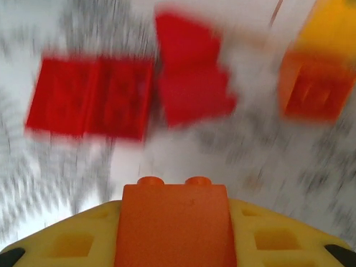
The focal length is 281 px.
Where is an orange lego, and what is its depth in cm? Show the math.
Location: (315, 83)
Endpoints: (305, 120), (322, 56)
Apparent size = sqrt((322 - 305)^2 + (120 - 56)^2) = 66 px
Actual size: about 3.7 cm
Distance from the camera = focal length * actual size / apparent size = 281 * 3.7 / 66 = 15.8 cm
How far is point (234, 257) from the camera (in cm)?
6.0
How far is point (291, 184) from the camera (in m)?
0.165
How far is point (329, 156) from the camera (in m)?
0.167
